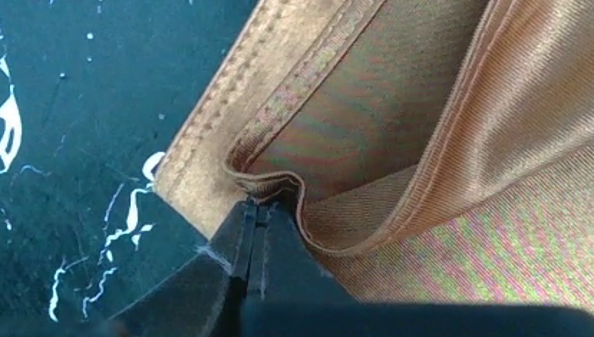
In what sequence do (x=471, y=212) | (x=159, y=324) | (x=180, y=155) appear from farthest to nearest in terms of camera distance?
(x=180, y=155), (x=471, y=212), (x=159, y=324)

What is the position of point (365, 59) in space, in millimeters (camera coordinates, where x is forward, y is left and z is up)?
(145, -16, 25)

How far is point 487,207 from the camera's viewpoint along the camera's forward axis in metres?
0.145

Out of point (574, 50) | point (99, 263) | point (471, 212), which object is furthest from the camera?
point (99, 263)

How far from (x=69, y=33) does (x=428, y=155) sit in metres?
0.115

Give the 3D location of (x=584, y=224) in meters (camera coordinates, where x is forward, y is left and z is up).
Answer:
(0.137, -0.063, -0.012)

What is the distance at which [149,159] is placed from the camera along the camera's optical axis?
18.6 cm

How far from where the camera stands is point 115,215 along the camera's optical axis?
0.198 metres

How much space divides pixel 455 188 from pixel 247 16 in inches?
2.68

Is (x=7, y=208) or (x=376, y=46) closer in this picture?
(x=376, y=46)

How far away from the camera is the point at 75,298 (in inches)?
8.51

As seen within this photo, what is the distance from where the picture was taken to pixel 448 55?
0.138 metres

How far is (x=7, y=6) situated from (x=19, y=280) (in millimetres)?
98

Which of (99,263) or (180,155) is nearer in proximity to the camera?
(180,155)

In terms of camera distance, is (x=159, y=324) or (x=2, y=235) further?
(x=2, y=235)

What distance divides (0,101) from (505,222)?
163mm

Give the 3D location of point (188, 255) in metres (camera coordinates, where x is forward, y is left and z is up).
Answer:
(0.190, 0.033, -0.026)

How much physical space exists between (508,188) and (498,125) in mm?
16

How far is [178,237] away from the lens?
0.622ft

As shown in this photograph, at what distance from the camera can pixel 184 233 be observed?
0.617 feet

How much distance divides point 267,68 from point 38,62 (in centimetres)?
8.5

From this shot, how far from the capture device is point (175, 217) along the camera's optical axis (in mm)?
188

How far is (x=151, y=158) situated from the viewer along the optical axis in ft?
0.608
